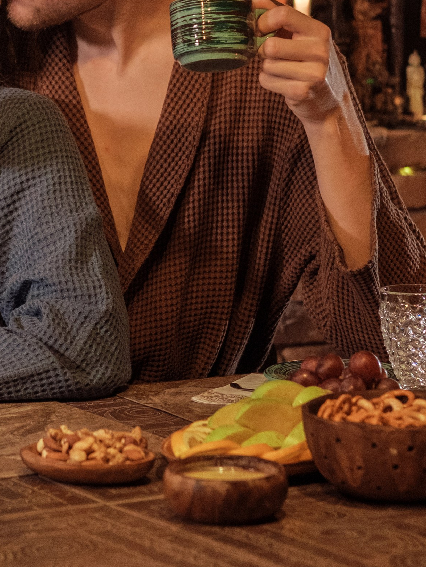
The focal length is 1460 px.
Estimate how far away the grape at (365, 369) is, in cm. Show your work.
Endpoints: (352, 354), (380, 380)
Real size ~ 3.5 cm
Apparent size = sqrt((380 - 352)**2 + (380 - 354)**2) = 38 px
Distance = focal length * real size / apparent size = 1460 * 3.5 / 38 = 134.5 cm
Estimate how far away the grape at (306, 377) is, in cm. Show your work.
Endpoints: (292, 373), (318, 384)
Real size ~ 2.7 cm
Apparent size = sqrt((318 - 292)**2 + (384 - 373)**2) = 28 px
Distance = focal length * real size / apparent size = 1460 * 2.7 / 28 = 140.8 cm
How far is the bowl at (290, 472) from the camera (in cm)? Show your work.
Endpoints: (160, 447), (314, 466)
Real size ~ 11.7 cm
Apparent size = sqrt((314 - 160)**2 + (466 - 447)**2) = 155 px
Distance = focal length * real size / apparent size = 1460 * 11.7 / 155 = 110.2 cm
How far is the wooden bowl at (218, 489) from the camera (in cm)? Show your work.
Endpoints: (163, 485), (288, 485)
Real size ~ 8.5 cm
Apparent size = 288 - 163 = 125 px
Distance = focal length * real size / apparent size = 1460 * 8.5 / 125 = 99.3 cm
